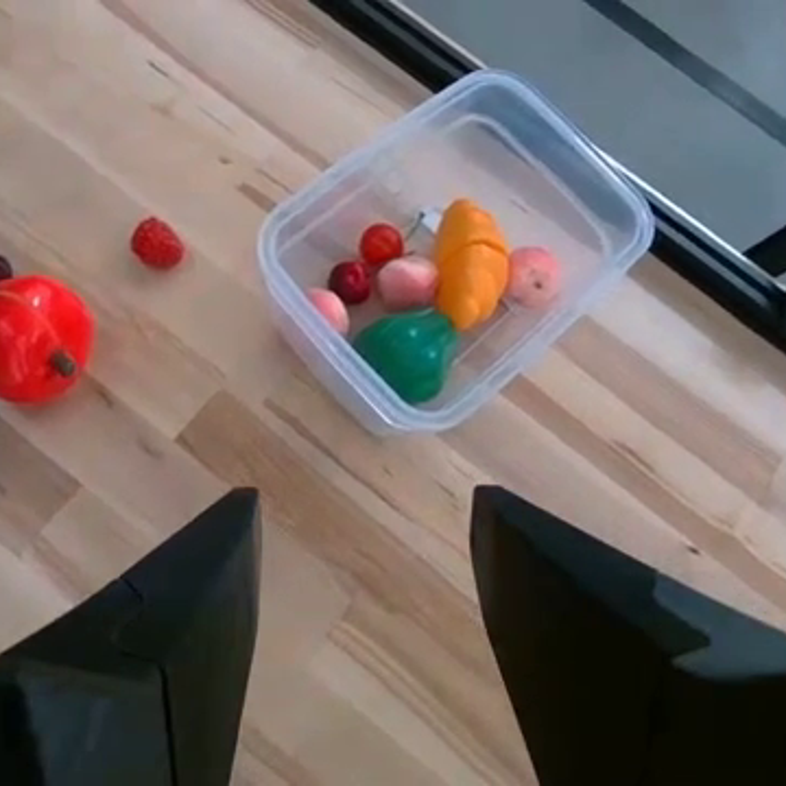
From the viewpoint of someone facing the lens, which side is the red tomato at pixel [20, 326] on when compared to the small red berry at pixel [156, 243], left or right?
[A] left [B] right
[B]
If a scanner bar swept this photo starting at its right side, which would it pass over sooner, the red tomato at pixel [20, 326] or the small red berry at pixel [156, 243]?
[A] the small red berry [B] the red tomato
[A]
